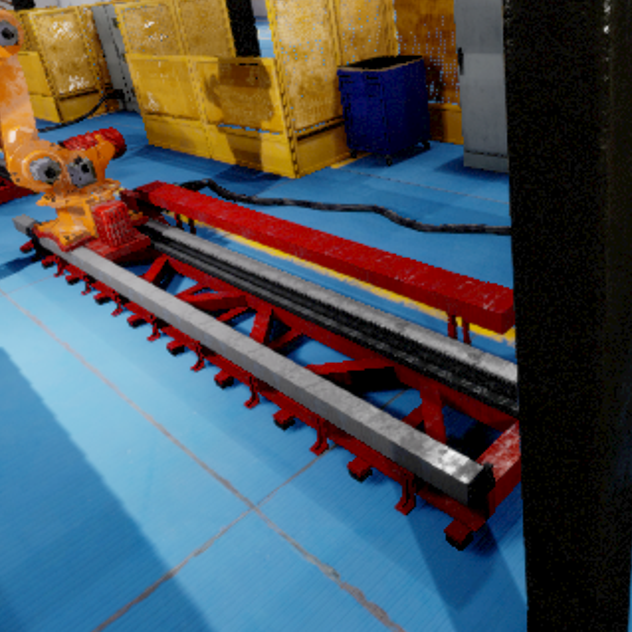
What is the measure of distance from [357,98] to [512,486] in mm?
5877

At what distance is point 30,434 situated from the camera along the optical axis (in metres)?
4.31

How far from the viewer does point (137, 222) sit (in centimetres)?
617

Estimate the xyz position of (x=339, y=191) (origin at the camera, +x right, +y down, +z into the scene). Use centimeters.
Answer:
(30, -149, 731)

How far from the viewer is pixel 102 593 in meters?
3.18

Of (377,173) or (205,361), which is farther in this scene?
(377,173)

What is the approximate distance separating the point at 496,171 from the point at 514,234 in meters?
6.35

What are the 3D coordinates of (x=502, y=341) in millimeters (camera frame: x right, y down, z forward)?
(1270, 154, 4228)

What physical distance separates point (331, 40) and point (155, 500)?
6077 millimetres

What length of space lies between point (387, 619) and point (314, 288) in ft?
7.44

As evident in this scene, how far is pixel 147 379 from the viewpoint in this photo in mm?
4610

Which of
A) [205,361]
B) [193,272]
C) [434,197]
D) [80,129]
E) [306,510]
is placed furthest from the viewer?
[80,129]

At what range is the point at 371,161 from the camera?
26.7ft

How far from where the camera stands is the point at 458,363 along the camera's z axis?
369 cm

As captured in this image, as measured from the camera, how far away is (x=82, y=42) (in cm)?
1334

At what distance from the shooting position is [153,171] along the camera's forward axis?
9259 mm

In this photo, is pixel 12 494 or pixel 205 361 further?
pixel 205 361

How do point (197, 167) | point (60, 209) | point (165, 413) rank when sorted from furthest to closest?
point (197, 167) > point (60, 209) > point (165, 413)

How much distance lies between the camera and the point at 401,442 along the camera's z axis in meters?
3.05

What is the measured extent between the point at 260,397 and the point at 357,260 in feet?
3.53

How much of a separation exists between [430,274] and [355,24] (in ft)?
17.3

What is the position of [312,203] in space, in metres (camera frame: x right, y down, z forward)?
(-0.02, -1.27, 6.91)

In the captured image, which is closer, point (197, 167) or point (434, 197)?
point (434, 197)
